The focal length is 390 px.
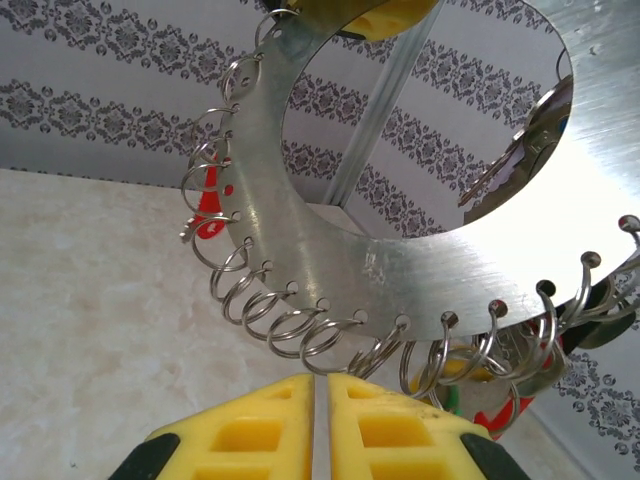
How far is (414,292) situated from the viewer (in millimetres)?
103

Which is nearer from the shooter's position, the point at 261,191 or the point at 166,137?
the point at 261,191

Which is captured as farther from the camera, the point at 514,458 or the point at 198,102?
the point at 198,102

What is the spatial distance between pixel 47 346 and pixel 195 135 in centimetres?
45.0

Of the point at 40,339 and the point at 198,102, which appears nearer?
the point at 40,339

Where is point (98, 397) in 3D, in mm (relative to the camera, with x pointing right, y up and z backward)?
(-188, -130, -331)

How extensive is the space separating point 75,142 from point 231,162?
23.83 inches

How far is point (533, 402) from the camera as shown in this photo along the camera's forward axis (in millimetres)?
564

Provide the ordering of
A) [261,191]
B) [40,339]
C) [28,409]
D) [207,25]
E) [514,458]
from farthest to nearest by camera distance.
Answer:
[207,25]
[514,458]
[40,339]
[28,409]
[261,191]

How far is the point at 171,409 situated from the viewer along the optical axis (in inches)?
13.70

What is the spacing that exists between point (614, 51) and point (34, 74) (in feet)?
2.196

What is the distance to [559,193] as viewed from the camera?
95mm

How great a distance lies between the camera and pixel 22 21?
50.0cm

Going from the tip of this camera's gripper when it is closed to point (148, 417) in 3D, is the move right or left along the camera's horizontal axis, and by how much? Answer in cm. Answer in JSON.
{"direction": "left", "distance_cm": 14.8}

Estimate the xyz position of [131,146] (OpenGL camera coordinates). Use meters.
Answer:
(-0.317, 0.164, -0.656)

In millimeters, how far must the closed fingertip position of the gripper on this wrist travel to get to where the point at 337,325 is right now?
21

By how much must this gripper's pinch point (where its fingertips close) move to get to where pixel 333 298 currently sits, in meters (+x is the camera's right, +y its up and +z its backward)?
(0.003, 0.020, -0.018)

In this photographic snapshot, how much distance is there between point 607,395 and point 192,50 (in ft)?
2.513

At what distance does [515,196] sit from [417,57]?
777 mm

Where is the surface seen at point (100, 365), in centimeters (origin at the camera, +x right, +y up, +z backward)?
(-20.1, -11.1, -35.6)

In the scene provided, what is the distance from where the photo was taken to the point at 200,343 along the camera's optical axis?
421 millimetres

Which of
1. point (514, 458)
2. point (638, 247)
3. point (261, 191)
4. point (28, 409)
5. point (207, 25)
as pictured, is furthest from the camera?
point (207, 25)

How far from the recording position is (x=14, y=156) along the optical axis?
58.4 centimetres

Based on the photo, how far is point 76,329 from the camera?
0.376 m

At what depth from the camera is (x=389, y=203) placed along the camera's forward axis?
0.821m

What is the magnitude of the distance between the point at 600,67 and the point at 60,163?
28.21 inches

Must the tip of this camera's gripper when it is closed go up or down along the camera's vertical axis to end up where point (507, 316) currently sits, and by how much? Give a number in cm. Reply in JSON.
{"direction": "up", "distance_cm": 1.8}
